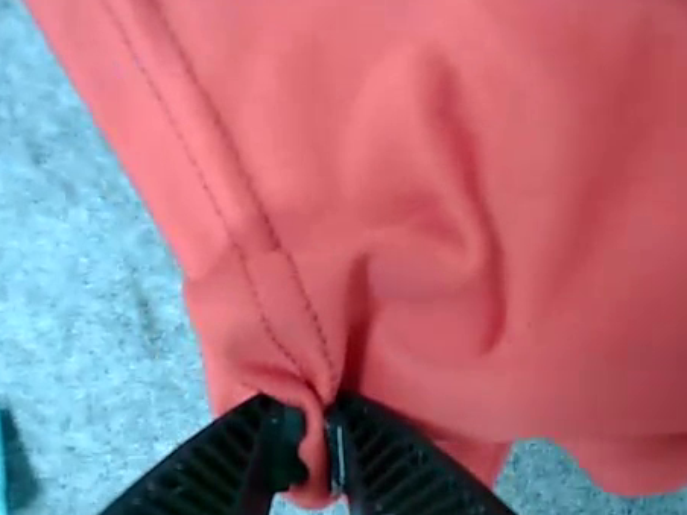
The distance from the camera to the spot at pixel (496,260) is 0.13 metres.
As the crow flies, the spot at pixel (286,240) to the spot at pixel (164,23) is 0.04 metres.
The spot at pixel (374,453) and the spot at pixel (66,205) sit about 0.08 metres from each other.
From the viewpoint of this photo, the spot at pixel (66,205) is 0.14 metres away.
